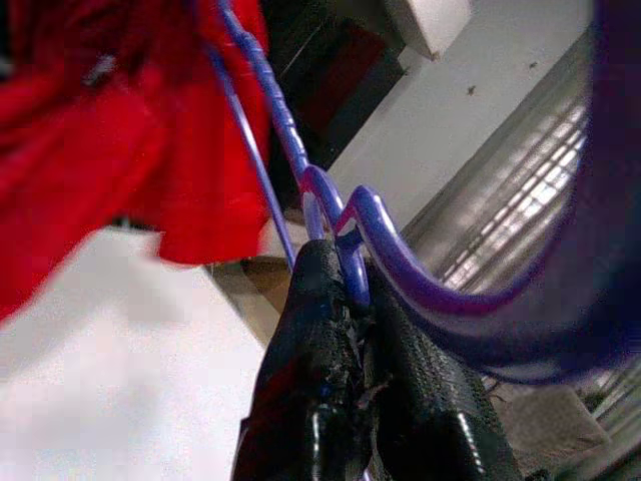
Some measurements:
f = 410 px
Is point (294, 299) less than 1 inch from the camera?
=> no
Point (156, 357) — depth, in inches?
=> around 18.0 inches
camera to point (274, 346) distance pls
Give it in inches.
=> around 2.6 inches
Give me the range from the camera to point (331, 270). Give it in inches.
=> around 3.0 inches
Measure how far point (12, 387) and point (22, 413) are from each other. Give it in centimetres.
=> around 2.5 centimetres
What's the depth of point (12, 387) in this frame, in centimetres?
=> around 32.4 centimetres
